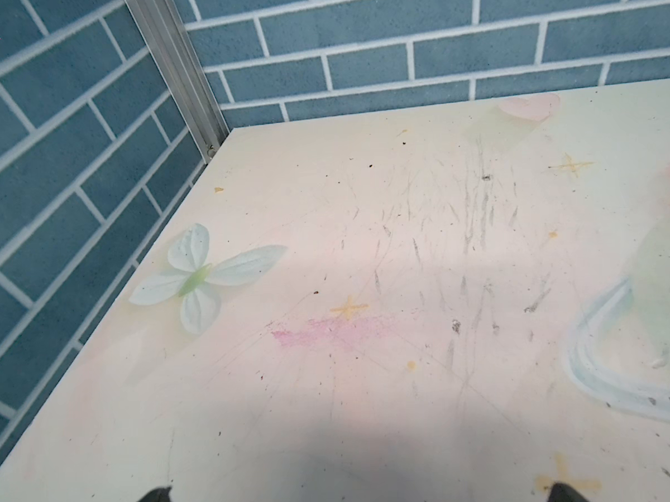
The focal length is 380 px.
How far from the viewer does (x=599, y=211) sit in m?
0.23

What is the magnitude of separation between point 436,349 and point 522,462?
6.2 centimetres

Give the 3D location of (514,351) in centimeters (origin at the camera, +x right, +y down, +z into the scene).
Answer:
(9.2, 4.8, 18.3)

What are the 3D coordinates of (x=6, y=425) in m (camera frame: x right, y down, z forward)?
(-0.239, 0.120, 0.284)

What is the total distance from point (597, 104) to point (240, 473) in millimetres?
376

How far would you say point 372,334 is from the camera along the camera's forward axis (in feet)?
0.69

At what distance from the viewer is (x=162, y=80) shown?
0.44 meters

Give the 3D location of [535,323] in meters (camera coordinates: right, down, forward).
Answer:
(0.107, 0.037, 0.191)

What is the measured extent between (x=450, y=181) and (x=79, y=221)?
0.32 meters

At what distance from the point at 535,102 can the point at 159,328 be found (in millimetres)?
358

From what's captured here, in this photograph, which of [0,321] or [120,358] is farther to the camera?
[0,321]

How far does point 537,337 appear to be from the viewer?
0.18m

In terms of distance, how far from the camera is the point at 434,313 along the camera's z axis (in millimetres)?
210

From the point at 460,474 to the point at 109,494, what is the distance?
0.551ft

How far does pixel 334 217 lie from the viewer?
29.1 centimetres

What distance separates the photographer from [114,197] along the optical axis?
1.259 feet

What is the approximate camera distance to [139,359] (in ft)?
0.79

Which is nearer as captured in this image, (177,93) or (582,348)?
(582,348)

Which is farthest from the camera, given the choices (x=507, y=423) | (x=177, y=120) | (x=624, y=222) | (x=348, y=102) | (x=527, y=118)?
(x=177, y=120)

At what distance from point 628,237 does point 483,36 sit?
22.7 centimetres

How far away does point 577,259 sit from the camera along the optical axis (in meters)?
0.21

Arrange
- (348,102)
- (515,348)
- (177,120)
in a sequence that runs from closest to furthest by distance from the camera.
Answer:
1. (515,348)
2. (348,102)
3. (177,120)

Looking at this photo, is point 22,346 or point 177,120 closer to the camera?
point 22,346
